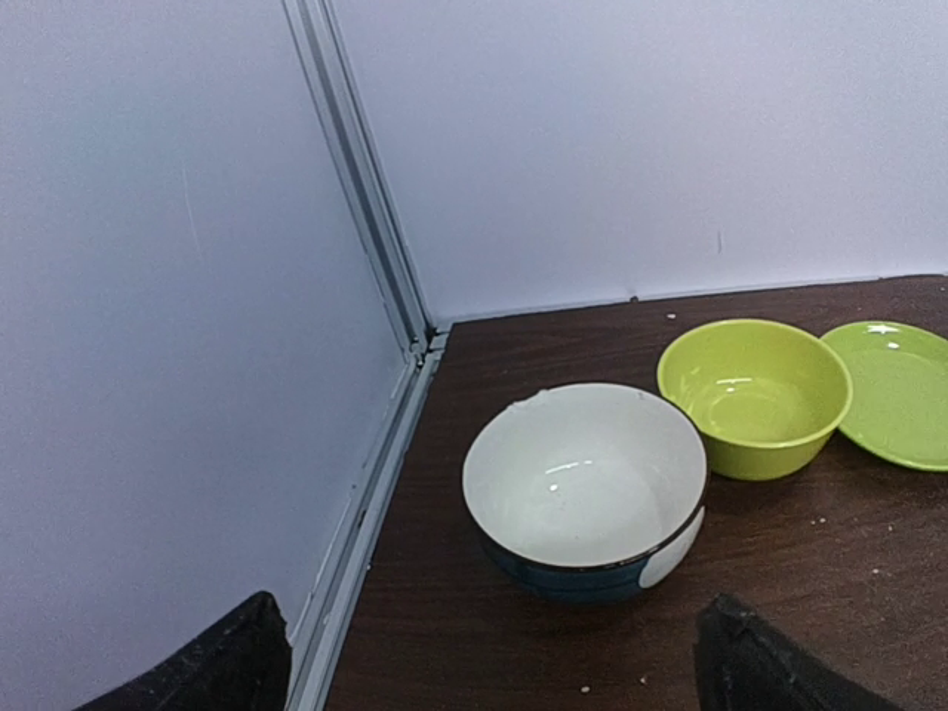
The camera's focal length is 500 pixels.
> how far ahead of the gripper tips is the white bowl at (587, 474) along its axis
About 15.1 centimetres
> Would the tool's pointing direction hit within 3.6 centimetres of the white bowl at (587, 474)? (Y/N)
N
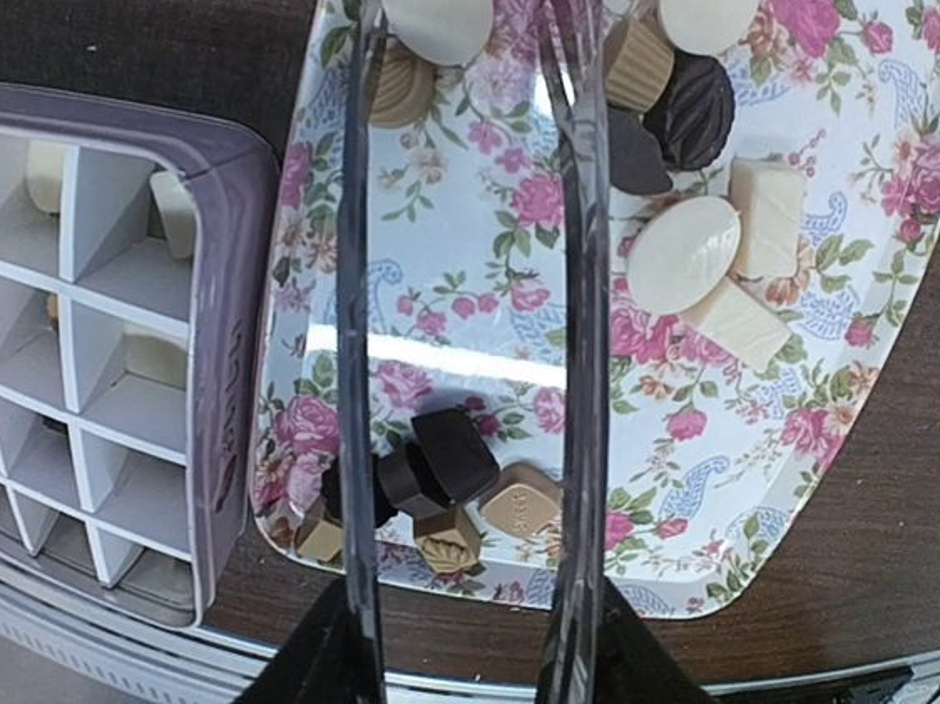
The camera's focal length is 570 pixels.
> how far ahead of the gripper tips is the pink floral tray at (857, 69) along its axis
About 10.2 centimetres
